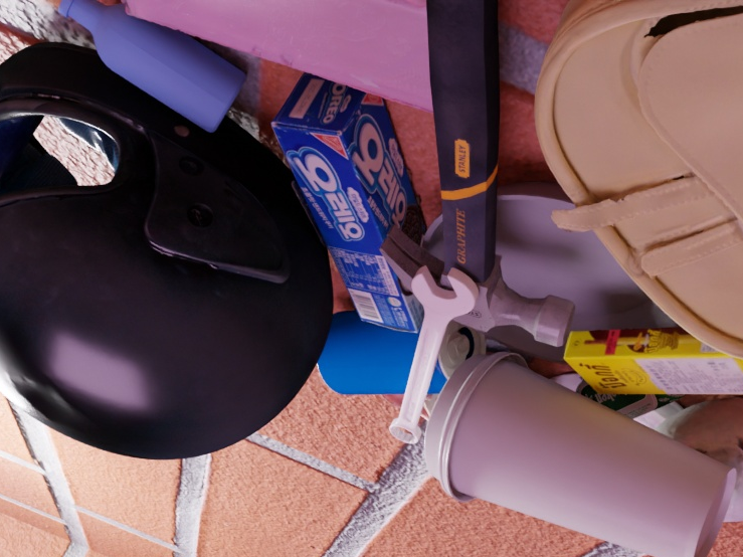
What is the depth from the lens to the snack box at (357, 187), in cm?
68.8
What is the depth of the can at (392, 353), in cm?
82.7
